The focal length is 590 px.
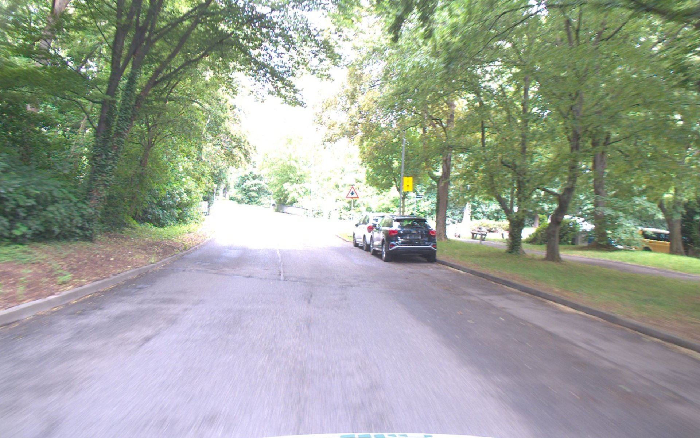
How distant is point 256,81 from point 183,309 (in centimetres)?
1269

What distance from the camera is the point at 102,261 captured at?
1430 cm

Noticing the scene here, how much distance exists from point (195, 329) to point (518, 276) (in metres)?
9.08

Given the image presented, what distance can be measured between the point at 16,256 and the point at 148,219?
17.0 meters

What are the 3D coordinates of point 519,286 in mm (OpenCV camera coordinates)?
(3578, 1475, 12863)

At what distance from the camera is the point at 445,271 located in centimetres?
1671

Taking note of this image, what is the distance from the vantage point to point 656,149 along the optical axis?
61.9ft

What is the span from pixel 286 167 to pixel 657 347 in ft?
232

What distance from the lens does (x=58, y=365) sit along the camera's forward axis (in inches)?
231

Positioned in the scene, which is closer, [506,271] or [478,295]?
[478,295]

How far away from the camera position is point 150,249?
783 inches

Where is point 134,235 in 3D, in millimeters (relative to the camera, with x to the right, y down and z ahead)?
(-8589, 728, 22865)

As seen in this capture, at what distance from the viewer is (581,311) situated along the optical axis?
9.78 meters

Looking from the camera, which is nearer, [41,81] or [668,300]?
[668,300]

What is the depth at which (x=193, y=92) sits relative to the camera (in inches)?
1026

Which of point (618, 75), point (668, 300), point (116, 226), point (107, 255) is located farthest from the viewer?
point (116, 226)

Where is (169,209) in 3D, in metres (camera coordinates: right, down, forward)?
(-9.38, -0.27, 29.68)

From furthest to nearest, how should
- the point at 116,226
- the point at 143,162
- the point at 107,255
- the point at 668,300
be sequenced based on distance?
the point at 143,162 → the point at 116,226 → the point at 107,255 → the point at 668,300

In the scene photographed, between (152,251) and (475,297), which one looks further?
(152,251)

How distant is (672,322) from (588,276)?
7.17 meters

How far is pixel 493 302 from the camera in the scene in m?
10.9

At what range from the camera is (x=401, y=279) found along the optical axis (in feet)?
47.6

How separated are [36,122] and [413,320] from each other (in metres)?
19.4
